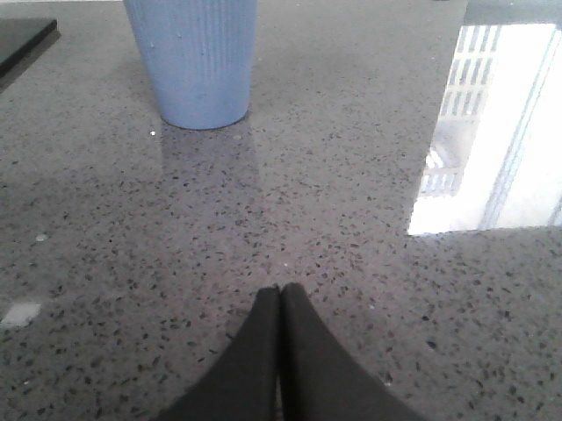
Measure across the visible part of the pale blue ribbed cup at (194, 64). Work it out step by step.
Real size: about 6.1 cm
Edges: (145, 64), (251, 64)
Size in the image = 251 - 145 = 106 px
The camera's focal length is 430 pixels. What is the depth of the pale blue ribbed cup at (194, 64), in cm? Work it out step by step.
Distance = focal length * real size / size in the image = 430 * 6.1 / 106 = 24.7 cm
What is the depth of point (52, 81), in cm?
31.8
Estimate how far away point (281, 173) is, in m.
0.226
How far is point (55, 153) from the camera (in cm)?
23.6
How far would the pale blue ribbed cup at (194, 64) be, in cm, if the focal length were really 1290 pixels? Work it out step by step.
Distance = focal length * real size / size in the image = 1290 * 6.1 / 106 = 74.2 cm
